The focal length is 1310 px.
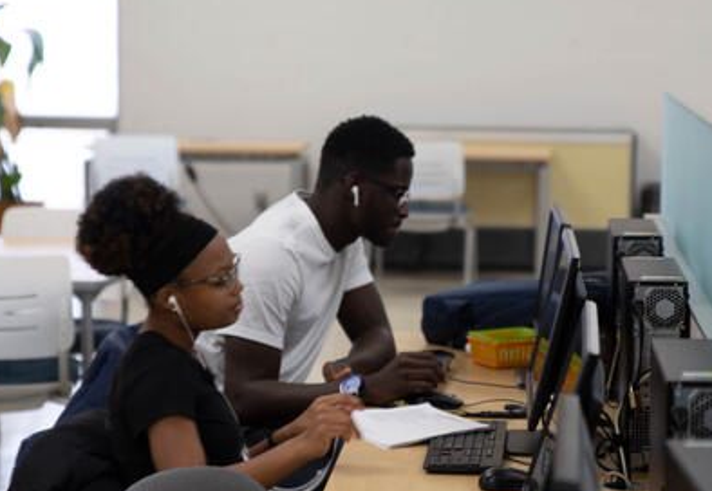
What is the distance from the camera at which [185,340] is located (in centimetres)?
226

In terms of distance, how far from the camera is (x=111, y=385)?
224cm

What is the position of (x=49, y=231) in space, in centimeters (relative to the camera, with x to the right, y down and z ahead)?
(-114, -5, 486)

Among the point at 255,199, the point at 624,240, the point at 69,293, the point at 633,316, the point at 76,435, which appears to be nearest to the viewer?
the point at 76,435

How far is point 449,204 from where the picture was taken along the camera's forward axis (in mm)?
7317

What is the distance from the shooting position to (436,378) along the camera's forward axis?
9.58 ft

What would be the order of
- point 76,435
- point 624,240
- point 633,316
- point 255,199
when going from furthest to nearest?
point 255,199 > point 624,240 > point 633,316 > point 76,435

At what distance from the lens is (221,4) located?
333 inches

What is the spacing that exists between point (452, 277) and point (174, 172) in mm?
2120

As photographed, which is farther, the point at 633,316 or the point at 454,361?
the point at 454,361

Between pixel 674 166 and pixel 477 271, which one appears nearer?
pixel 674 166

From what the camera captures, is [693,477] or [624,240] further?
[624,240]

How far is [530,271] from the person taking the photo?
26.6 ft

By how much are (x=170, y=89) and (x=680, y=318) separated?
647 cm

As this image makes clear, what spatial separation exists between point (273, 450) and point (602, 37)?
20.8ft

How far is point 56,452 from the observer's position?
196cm

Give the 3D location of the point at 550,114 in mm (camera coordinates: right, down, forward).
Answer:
(1212, -817, 8250)

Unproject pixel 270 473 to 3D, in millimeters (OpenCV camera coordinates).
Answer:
(-147, 392, 2241)

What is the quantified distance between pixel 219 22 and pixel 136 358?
650 cm

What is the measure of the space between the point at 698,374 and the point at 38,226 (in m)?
3.56

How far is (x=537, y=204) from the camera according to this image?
7.70 metres

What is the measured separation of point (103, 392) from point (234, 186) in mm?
5561

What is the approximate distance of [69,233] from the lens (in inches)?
191
